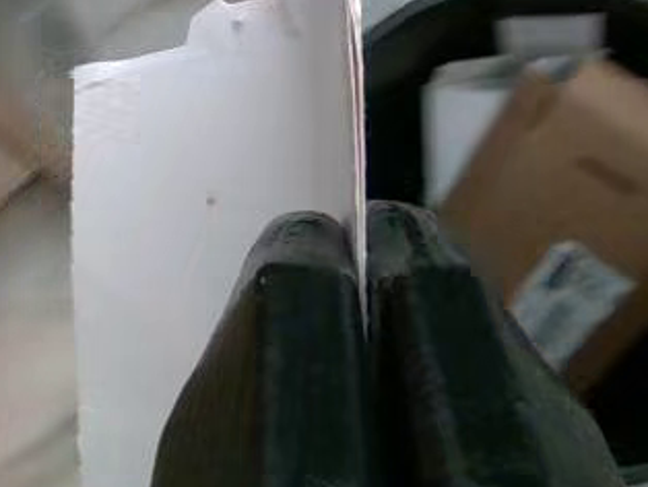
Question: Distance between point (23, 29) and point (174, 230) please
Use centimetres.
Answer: ~79.7 cm

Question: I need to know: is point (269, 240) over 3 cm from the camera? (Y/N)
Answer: Y

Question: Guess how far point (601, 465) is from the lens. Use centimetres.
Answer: 6.5 cm from the camera.

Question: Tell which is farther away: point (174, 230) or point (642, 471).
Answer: Point (642, 471) is further away.

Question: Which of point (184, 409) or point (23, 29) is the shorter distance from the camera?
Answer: The nearer one is point (184, 409).

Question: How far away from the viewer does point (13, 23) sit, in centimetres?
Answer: Somewhere near 85.4 cm.

